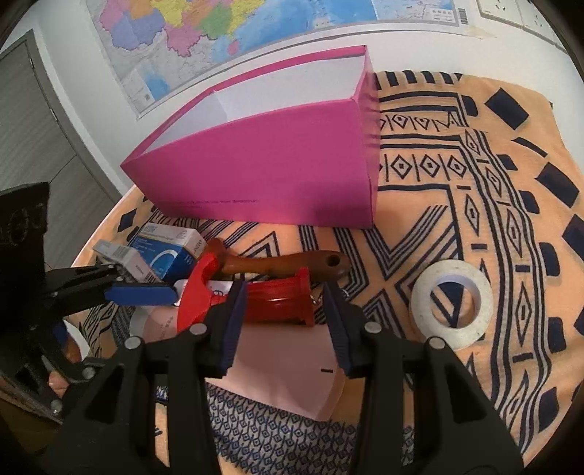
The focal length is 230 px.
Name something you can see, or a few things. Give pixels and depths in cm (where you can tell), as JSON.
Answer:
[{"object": "white tape roll", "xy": [451, 303], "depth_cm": 10.6}, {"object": "tall open magenta box", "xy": [274, 175], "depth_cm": 15.8}, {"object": "orange patterned cloth", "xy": [511, 219]}]

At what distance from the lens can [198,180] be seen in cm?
19.5

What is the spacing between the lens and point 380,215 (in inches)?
6.83

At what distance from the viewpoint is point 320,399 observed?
0.310 ft

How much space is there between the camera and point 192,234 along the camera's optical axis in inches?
8.02

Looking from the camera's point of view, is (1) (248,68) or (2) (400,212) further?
(1) (248,68)

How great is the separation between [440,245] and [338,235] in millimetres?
82

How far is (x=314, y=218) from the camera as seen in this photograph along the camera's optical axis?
0.602 ft

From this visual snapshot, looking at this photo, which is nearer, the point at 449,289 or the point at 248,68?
the point at 449,289

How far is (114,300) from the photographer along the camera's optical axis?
0.422 feet

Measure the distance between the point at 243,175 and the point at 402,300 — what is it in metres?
0.145

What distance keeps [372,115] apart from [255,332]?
187 mm

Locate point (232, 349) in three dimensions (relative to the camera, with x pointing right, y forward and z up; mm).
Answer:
(-20, 77, -47)

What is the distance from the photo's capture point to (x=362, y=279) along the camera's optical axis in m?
0.143

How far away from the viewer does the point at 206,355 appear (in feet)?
0.218

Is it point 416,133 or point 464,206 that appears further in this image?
point 416,133

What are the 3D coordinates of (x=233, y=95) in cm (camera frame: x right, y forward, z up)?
(-9.2, 35.3, 24.7)

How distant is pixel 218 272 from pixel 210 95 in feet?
1.127
